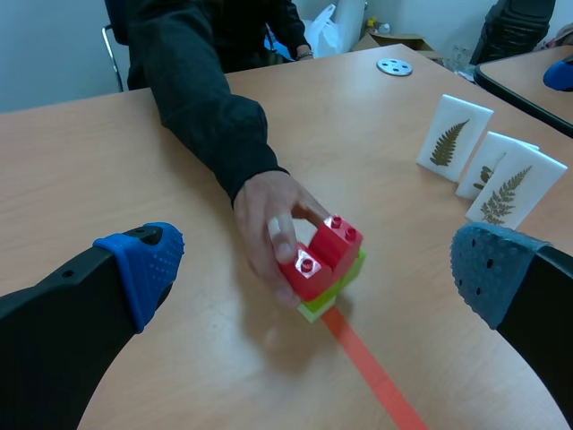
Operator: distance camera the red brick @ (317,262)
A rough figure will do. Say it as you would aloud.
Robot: Twenty-seven centimetres.
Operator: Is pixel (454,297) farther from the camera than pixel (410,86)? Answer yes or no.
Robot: No.
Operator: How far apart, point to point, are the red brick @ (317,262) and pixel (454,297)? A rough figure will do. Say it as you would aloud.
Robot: Eighteen centimetres.
